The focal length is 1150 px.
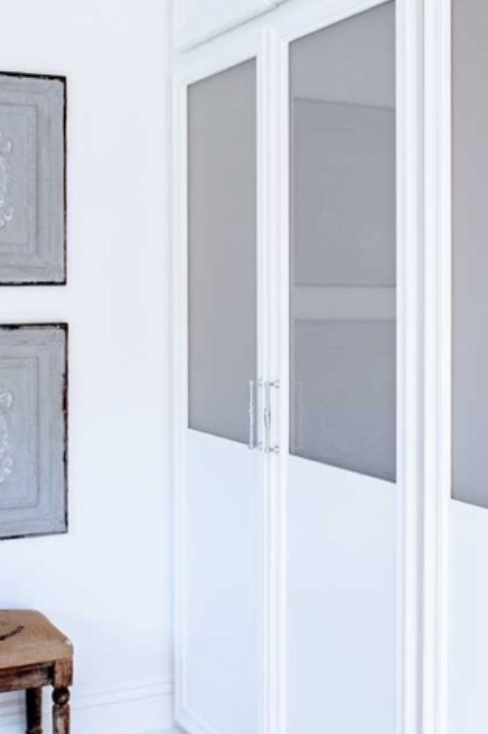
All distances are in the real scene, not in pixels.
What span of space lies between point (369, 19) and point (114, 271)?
1260 millimetres

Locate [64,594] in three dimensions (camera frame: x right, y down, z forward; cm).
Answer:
(-52, 66, 341)

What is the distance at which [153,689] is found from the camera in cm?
354

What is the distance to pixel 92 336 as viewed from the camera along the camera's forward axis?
339cm

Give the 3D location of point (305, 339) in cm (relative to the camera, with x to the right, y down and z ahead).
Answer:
(15, -7, 273)

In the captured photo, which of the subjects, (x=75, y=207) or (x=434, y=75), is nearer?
(x=434, y=75)

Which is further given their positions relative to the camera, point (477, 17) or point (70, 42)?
point (70, 42)

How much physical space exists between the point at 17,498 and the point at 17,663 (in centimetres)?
53

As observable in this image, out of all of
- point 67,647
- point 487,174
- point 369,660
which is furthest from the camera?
point 67,647

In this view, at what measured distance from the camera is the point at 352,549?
2578mm

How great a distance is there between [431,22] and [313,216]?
24.1 inches

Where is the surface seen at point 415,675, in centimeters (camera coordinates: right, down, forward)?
(35, 62, 236)

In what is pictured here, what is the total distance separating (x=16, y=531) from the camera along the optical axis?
3316 millimetres

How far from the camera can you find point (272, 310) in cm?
285

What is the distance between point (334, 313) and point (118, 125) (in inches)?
44.3

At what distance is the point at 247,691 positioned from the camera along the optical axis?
3087 mm

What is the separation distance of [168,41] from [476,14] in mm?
1489

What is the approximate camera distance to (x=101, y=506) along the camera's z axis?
11.3ft

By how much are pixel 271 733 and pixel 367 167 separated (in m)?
1.45

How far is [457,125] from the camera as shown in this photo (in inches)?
85.4

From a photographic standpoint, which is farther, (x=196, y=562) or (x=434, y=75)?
(x=196, y=562)

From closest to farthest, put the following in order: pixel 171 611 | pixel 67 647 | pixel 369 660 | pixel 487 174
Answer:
pixel 487 174 → pixel 369 660 → pixel 67 647 → pixel 171 611

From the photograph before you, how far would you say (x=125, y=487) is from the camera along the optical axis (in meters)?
3.47
